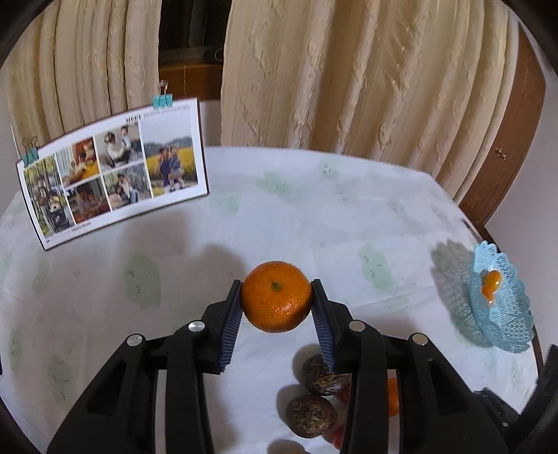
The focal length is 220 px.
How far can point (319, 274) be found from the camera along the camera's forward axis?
23.3 centimetres

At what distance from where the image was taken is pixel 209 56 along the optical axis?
17.26 inches

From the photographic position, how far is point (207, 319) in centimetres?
8.3

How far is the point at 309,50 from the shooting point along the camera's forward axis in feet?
1.168

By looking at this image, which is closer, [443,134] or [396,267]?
[396,267]

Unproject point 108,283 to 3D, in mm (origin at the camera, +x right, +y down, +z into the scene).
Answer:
(-188, 59, 180)

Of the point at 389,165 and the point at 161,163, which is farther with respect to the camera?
the point at 389,165

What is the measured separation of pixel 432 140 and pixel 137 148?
0.940 meters

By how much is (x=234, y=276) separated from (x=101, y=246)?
18.6cm

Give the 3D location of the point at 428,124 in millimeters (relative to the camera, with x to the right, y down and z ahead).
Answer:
(557, -387, 571)

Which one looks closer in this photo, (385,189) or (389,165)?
(385,189)

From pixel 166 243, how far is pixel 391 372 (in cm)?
28.3

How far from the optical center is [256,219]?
0.918 feet

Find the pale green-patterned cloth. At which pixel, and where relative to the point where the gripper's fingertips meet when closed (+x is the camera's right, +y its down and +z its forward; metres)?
(313, 216), offset (0.051, -0.054, 0.168)

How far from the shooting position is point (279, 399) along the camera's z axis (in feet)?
0.453

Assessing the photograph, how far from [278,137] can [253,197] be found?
1.074ft

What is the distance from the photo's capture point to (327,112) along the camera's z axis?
55.5 cm

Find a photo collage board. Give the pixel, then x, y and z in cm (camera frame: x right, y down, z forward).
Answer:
[115, 182], at (-21.1, -6.3, 21.6)

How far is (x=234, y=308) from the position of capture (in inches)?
3.71

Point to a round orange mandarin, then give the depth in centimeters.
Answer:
[276,297], 10.0 centimeters
